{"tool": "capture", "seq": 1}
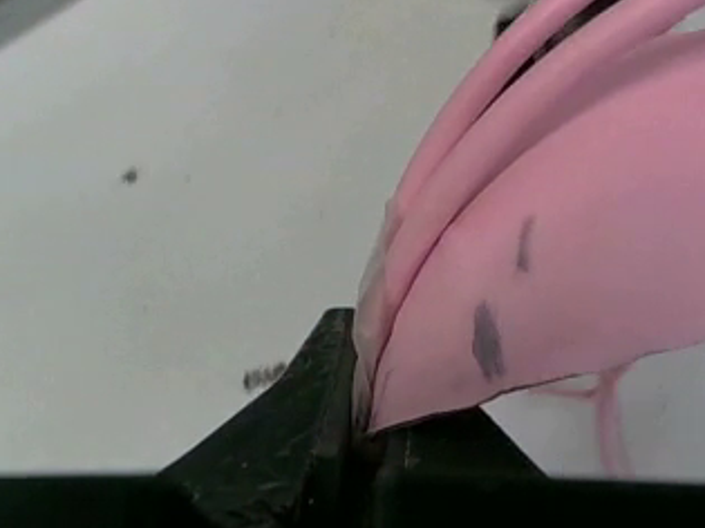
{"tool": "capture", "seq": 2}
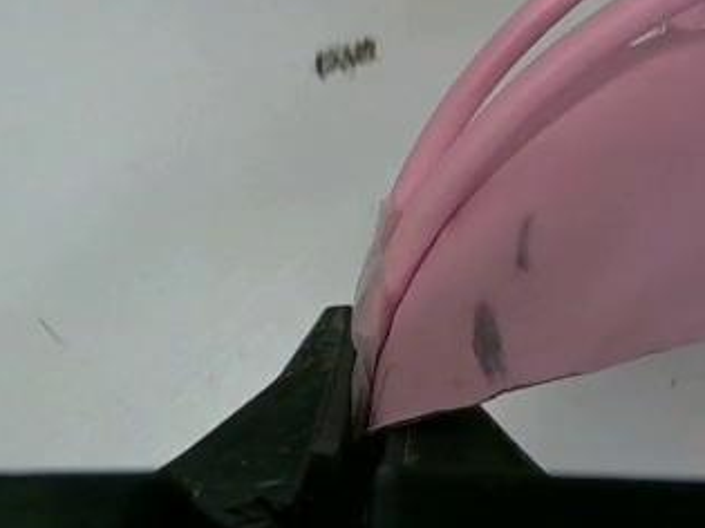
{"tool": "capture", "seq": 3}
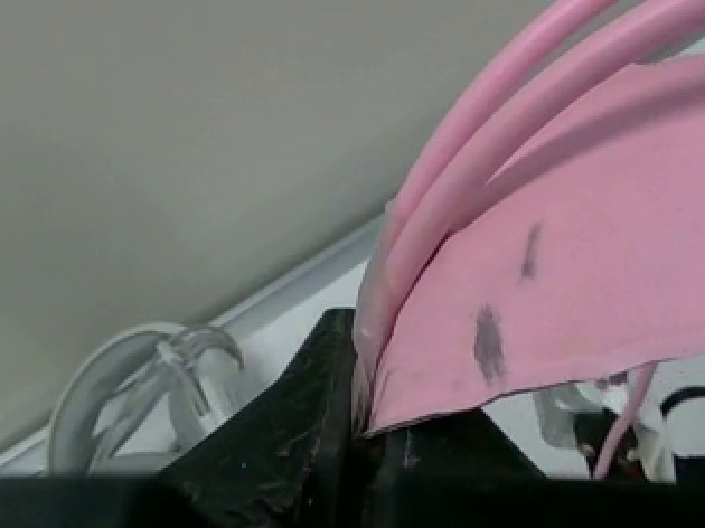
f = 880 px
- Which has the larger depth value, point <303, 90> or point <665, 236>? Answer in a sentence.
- I think point <303, 90>.
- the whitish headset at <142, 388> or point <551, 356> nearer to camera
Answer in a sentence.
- Point <551, 356> is the nearer one.
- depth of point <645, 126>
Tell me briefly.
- 10.0 cm from the camera.
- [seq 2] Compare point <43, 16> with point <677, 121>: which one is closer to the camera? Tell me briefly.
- Point <677, 121>, it seems.
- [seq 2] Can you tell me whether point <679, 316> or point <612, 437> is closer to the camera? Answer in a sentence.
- The nearer one is point <679, 316>.
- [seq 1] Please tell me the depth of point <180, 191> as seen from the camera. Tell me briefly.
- Depth: 59.8 cm.
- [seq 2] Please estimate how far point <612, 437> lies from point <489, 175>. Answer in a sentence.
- I'd say 26.4 cm.
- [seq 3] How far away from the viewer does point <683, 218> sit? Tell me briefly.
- Depth: 9.1 cm.
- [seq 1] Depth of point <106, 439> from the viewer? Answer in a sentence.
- Point <106, 439> sits about 53.0 cm away.
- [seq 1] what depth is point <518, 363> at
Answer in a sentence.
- Its depth is about 10.0 cm.
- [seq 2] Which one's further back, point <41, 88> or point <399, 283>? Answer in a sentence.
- Point <41, 88> sits farther back.
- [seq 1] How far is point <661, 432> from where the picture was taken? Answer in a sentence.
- The camera is 53.6 cm from point <661, 432>.
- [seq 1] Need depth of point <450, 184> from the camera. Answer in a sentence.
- The camera is 11.4 cm from point <450, 184>.
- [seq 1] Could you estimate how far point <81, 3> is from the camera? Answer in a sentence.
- It's 66.0 cm away.
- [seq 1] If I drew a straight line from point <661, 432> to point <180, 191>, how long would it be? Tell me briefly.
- Approximately 34.8 cm.
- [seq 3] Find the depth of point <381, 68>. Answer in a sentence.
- The camera is 74.2 cm from point <381, 68>.
